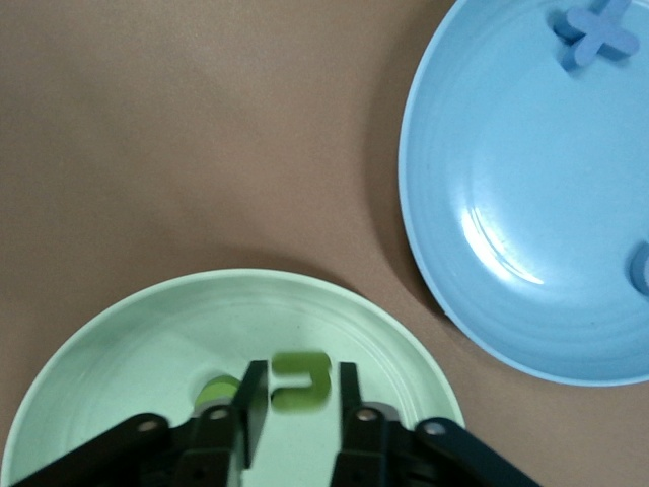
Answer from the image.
Input: Can you measure the spot at pixel x=118, y=175 to the spot at pixel x=581, y=316? Measure in cm. Round it.
Output: 23cm
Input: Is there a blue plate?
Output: Yes, there is.
Input: Depth reading at the spot at pixel x=183, y=230? Measure in cm. Round it.
Output: 18cm
Input: Taking depth into account, what's the distance between the green letter @ x=319, y=381 and the spot at pixel x=260, y=255? Measure in cm. Round it.
Output: 7cm
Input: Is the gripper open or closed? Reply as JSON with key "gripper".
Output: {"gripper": "open"}
Input: From the camera's point of view, is the spot at pixel x=17, y=101 or the green letter @ x=319, y=381 farther away?
Output: the spot at pixel x=17, y=101
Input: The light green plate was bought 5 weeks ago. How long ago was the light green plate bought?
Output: 5 weeks ago
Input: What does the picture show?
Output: A black gripper reaches over a light green plate holding green pieces, beside a blue plate with blue pieces, on a brown surface.
